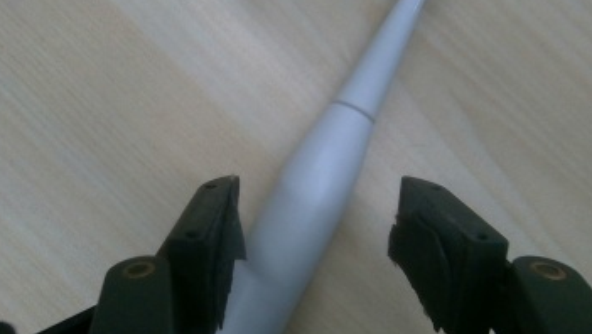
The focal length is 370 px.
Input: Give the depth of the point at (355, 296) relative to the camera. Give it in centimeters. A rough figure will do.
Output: 13 centimeters
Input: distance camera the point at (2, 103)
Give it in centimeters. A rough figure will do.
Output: 13 centimeters
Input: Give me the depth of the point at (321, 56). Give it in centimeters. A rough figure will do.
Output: 14 centimeters
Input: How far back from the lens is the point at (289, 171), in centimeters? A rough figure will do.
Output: 13 centimeters
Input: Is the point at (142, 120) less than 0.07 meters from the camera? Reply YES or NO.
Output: NO
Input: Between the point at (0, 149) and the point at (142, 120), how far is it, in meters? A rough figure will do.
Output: 0.05 meters
